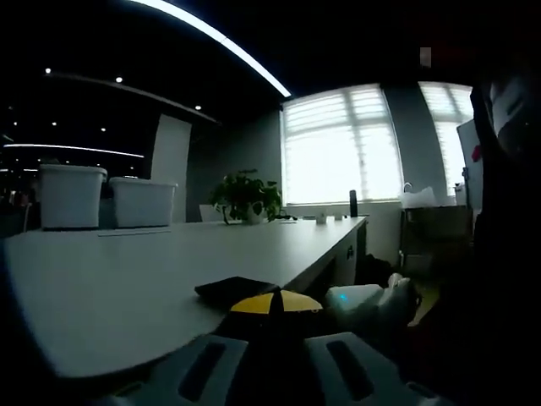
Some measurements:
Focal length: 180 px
- How far are the leafy potted plant at pixel (x=246, y=198) and the spot at (x=232, y=250) from each other? Round it.
- 68 cm
- I'm wondering how far the spot at (x=227, y=200) is from the spot at (x=370, y=242). Round it.
- 182 cm
- Looking at this photo, what's the depth of the spot at (x=225, y=266)? Round it.
- 22 cm
- In the actual world, the spot at (x=225, y=266) is how far from the spot at (x=183, y=153)? Round it.
- 332 cm
- Kindly provide the distance between the spot at (x=316, y=237) and the spot at (x=262, y=177). Round it.
- 253 cm
- Please tell me the depth of the leafy potted plant at pixel (x=246, y=198) as seen from the camera. Round it.
- 98 cm
- Tell me the distance from the camera to the spot at (x=262, y=177). Round it.
- 288 cm
